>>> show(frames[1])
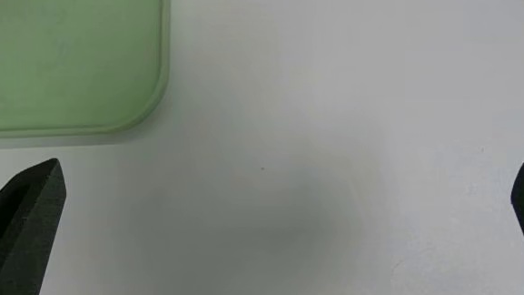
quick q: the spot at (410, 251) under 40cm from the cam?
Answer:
Yes
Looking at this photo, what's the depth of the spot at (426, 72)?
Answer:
29.8cm
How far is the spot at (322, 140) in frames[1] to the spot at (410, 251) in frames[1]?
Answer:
6.9cm
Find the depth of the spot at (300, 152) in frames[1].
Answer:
29.7cm
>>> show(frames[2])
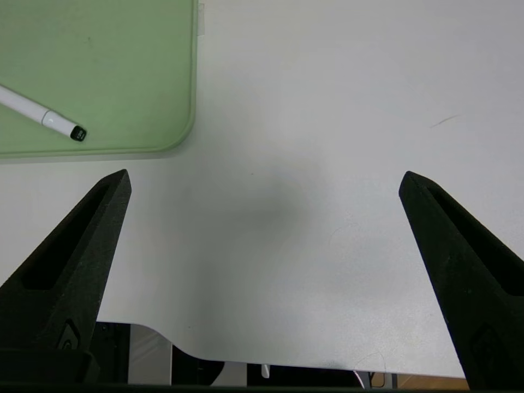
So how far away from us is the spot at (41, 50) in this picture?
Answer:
32.5cm
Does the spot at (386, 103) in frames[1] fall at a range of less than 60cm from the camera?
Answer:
Yes
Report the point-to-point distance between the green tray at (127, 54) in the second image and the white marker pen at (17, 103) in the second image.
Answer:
11.1cm
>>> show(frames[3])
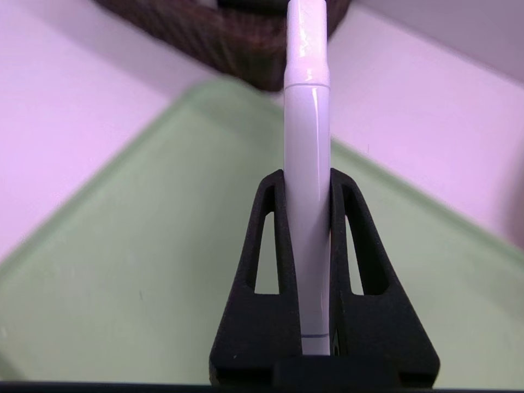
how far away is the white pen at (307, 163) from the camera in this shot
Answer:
11.7cm
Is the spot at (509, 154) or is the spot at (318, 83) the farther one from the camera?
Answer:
The spot at (509, 154)
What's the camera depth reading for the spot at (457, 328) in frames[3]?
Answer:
23.0cm
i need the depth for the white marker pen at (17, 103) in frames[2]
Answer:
30.6cm
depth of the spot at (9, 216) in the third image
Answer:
27.2cm
